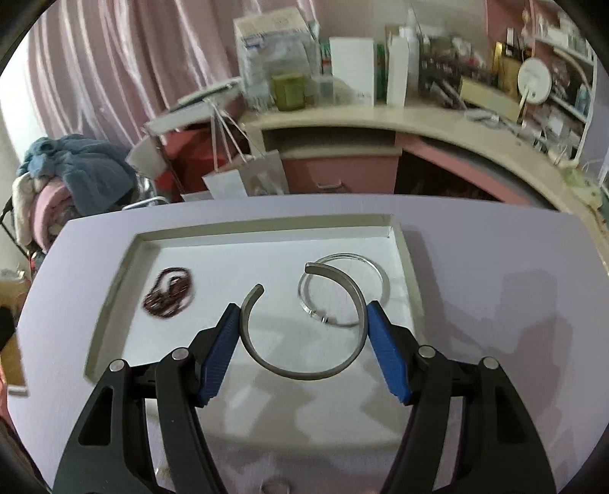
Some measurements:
Between the spot at 227,434 and the cluttered desk at 381,110, the one lying at greater depth is the cluttered desk at 381,110.
The camera sees the white tray floor at 263,261 at a depth of 22 cm.
The spot at 443,196 is at a depth of 76 cm.
